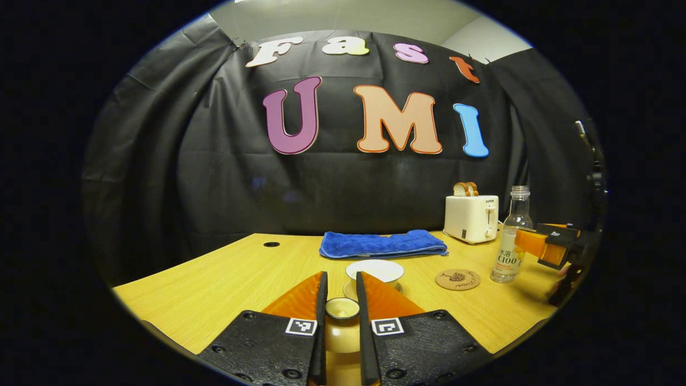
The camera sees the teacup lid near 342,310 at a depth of 10.2 cm.
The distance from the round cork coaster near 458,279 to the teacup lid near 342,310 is 27.0 cm.
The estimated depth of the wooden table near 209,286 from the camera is 20.6 cm.
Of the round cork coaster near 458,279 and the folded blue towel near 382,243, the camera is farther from the folded blue towel.
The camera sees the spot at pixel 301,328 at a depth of 5.9 cm.
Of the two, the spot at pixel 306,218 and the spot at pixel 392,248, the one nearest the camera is the spot at pixel 392,248.
